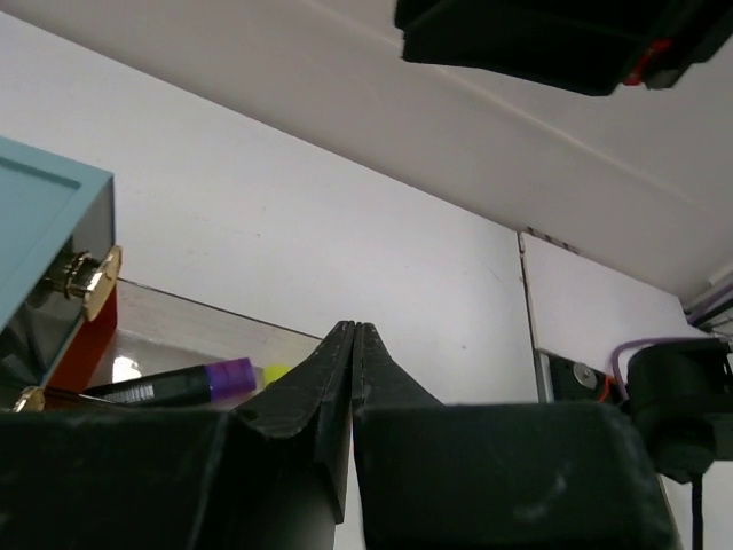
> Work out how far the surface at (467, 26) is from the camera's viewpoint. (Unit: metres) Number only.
0.150
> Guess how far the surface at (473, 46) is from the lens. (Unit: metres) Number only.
0.158
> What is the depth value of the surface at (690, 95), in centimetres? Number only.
47.2
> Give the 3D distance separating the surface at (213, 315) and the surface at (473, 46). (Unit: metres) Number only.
0.280
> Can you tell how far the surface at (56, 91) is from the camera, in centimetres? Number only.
43.9
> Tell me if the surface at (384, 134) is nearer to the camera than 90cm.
yes
